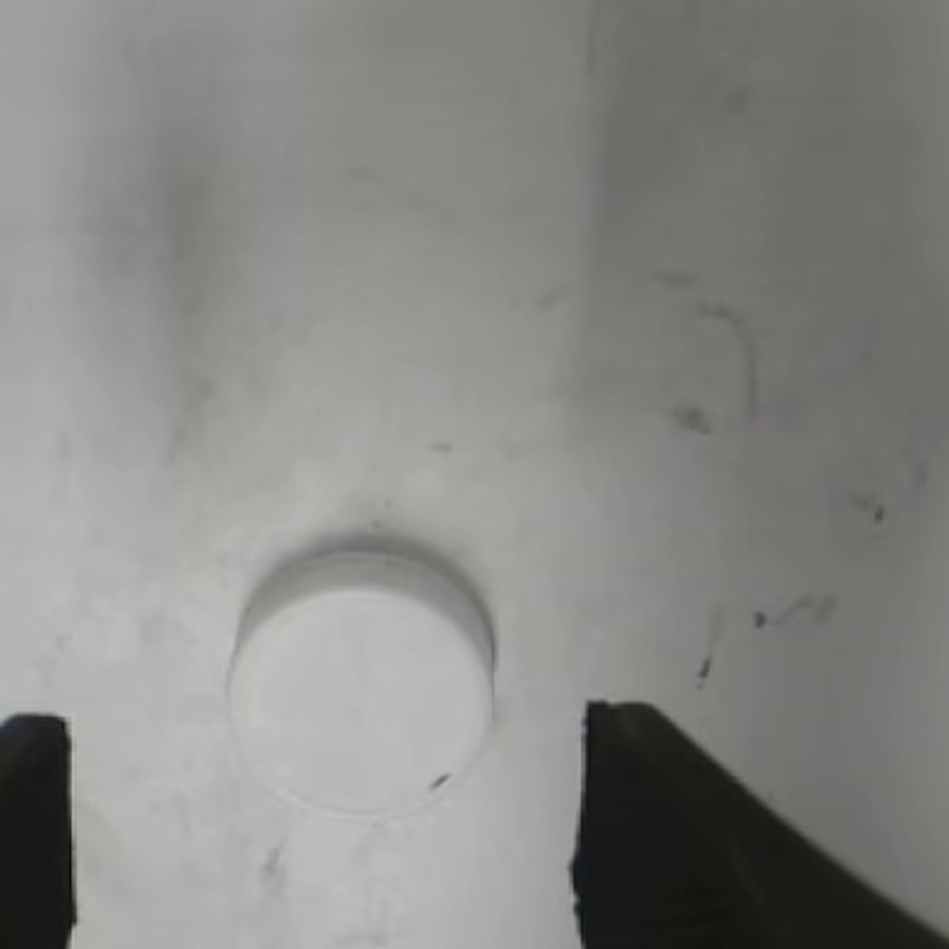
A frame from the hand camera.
[request] Quick one: lateral offset from the jaws to the cap?
[reply] Right: 0.2 in.
[request] If the end effector travels 3 in straight along where it's pointed, does it stop short of the cap?
Options: No | Yes
[reply] No
